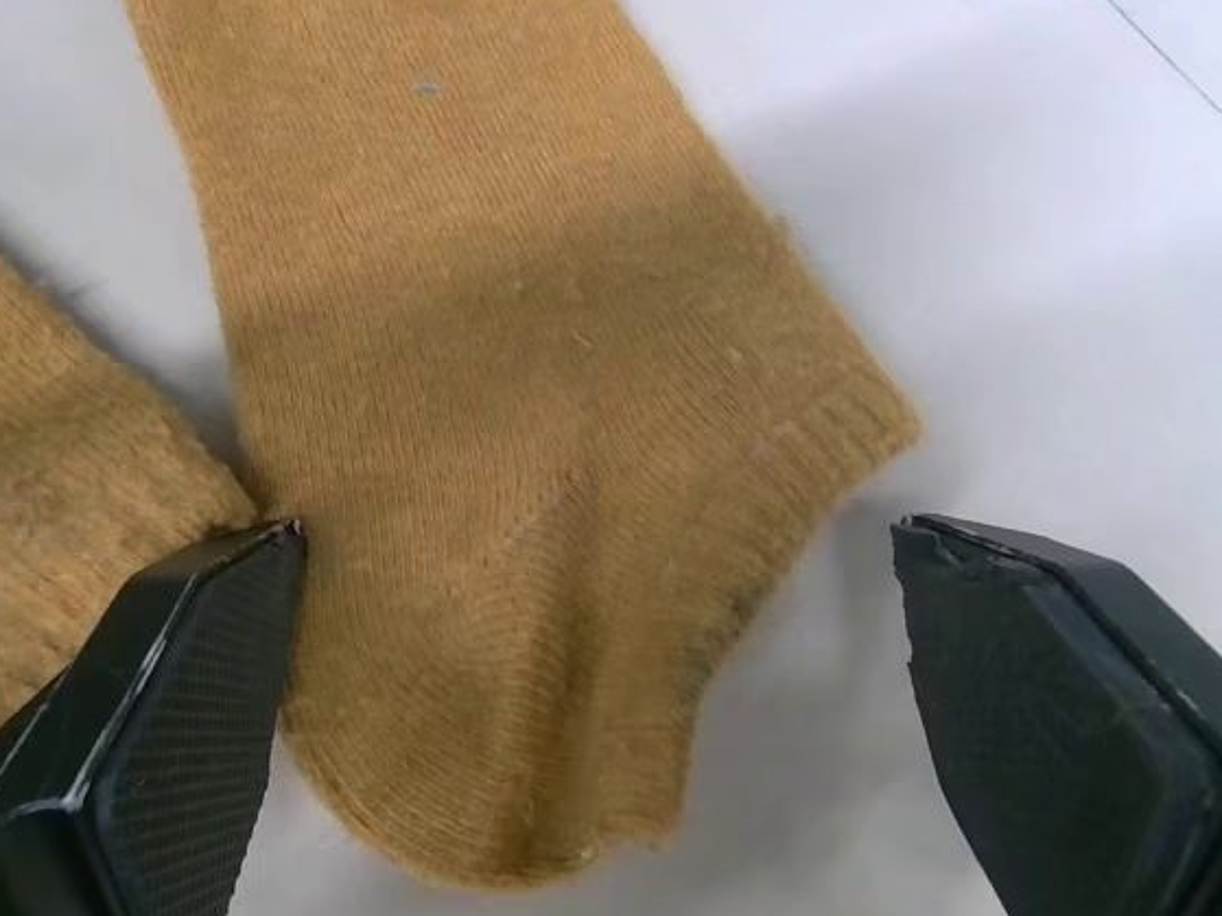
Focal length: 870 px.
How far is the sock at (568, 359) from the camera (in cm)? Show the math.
True size ≈ 7.2 cm
Edges: (246, 430), (827, 303)
Apparent size = √((827 − 246)² + (430 − 303)²) = 595 px
Distance from the camera = focal length × true size / apparent size = 870 × 7.2 / 595 = 10.5 cm
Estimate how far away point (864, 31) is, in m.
0.139
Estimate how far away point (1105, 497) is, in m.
0.115
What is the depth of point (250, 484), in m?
0.097
